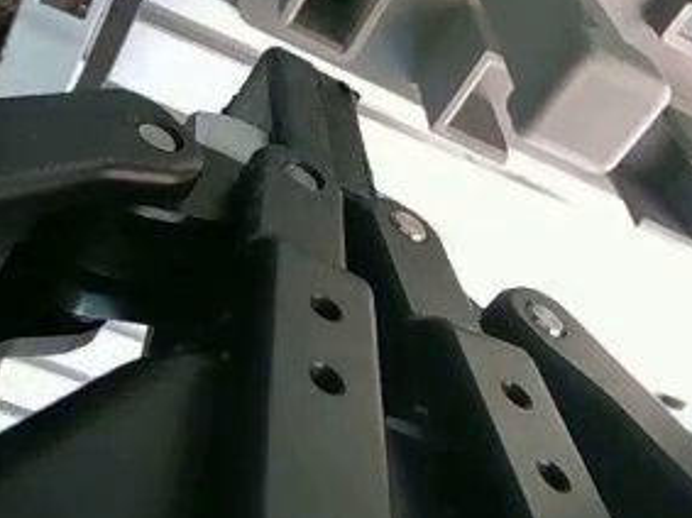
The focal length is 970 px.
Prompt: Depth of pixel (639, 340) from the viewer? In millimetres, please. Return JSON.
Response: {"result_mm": 486}

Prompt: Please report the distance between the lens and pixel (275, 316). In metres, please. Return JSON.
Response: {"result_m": 0.09}

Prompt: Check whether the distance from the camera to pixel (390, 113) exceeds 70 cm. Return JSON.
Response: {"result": false}

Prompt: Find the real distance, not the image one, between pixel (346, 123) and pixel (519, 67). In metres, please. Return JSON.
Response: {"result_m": 0.12}

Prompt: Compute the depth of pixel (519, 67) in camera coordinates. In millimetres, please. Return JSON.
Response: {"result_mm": 258}

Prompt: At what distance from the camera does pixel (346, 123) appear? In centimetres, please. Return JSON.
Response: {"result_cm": 15}

